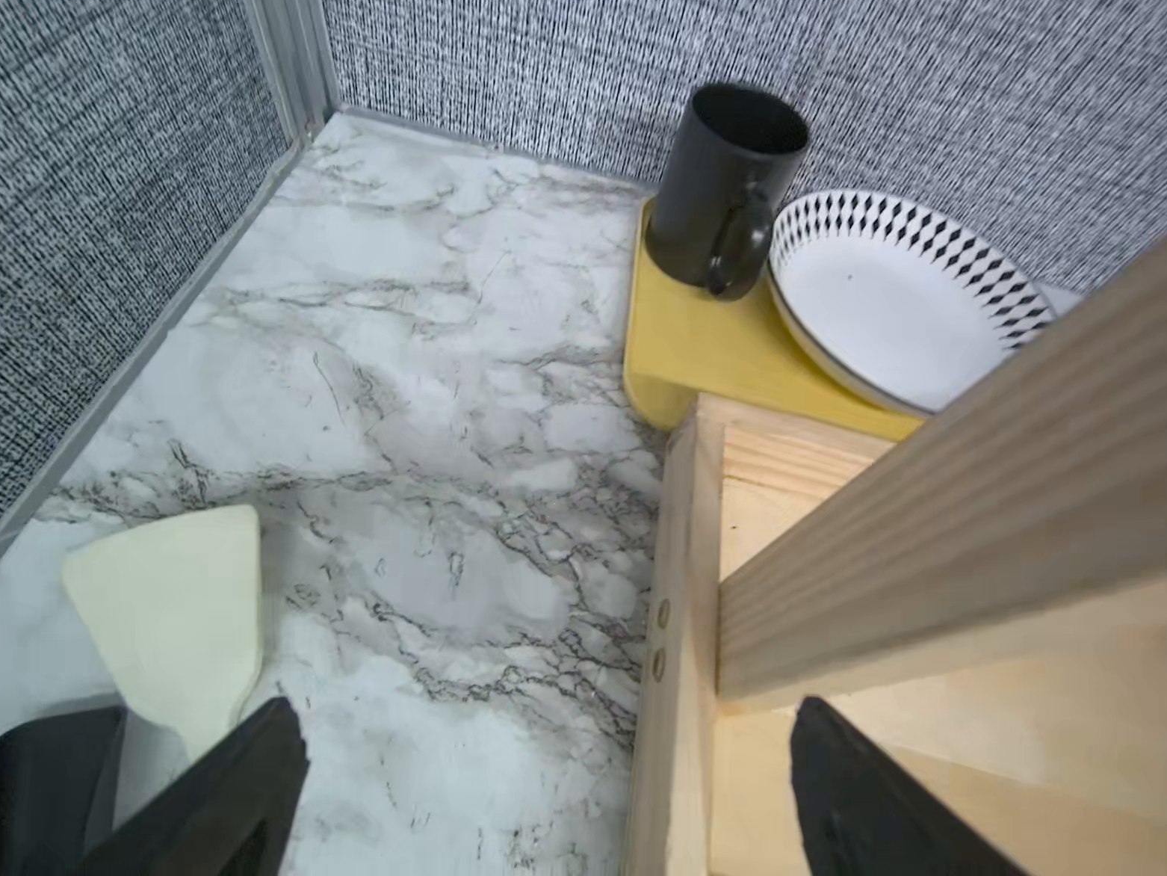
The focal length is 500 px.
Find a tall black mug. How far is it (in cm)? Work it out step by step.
Position in the image: (760, 133)
Opposite edges: (666, 166), (776, 208)
Span in the image = √((776 - 666)² + (208 - 166)²) = 118 px
Real span ≈ 7.5 cm
Depth = focal length · real span / span in the image = 500 · 7.5 / 118 = 31.8 cm
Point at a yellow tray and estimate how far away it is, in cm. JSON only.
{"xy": [695, 344], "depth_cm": 33.6}
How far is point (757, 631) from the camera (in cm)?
17.6
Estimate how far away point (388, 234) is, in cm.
36.0
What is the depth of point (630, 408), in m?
0.311
